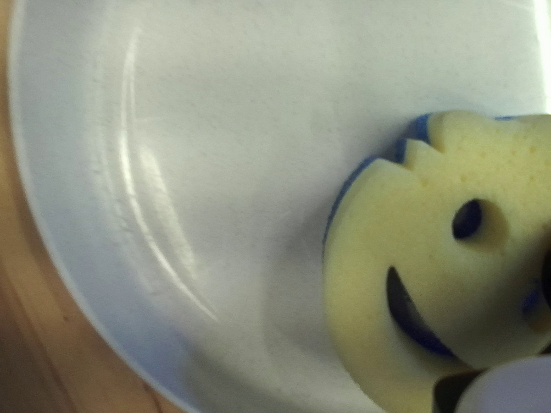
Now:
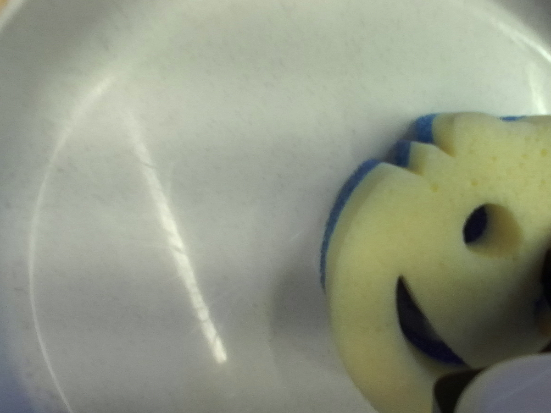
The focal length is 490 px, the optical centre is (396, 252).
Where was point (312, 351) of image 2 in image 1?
hidden
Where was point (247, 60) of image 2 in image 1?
out of view
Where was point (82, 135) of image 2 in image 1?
out of view
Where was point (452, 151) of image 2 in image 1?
moved
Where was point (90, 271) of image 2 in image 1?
[165, 68]
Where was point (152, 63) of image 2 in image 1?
out of view
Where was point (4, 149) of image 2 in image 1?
out of view
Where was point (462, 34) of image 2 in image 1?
out of view
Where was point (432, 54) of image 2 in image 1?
out of view
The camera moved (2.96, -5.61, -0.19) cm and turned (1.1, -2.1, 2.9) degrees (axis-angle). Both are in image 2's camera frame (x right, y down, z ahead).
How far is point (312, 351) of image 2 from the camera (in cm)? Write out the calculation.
Match in image 1: hidden, so can't triangulate
Depth by eye ≈ 17.9 cm
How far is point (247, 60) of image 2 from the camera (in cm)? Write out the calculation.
Match in image 1: out of view, so can't triangulate
Depth by eye ≈ 15.2 cm
